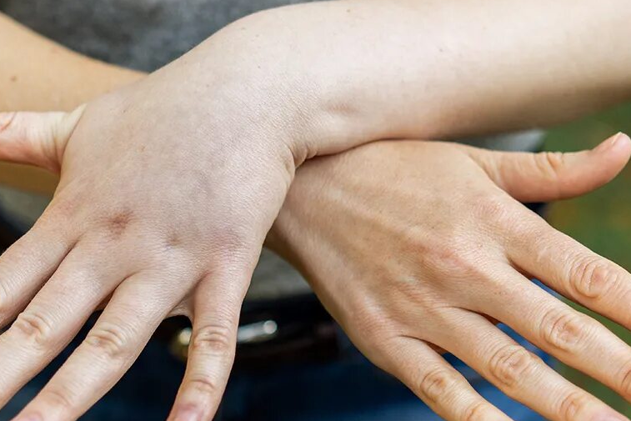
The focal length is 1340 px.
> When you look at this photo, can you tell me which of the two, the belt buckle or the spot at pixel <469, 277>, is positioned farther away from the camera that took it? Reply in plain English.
Of the two, the belt buckle and the spot at pixel <469, 277>, the farther is the belt buckle.
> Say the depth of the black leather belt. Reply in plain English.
The range from the camera to the black leather belt is 681 millimeters.
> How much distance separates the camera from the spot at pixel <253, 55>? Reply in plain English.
The camera is separated from the spot at pixel <253, 55> by 577 millimeters.
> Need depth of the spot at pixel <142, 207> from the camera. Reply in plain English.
The spot at pixel <142, 207> lies at roughly 557 millimeters from the camera.
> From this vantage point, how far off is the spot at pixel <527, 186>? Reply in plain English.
Along the camera's viewing axis, the spot at pixel <527, 186> is 591 millimeters out.
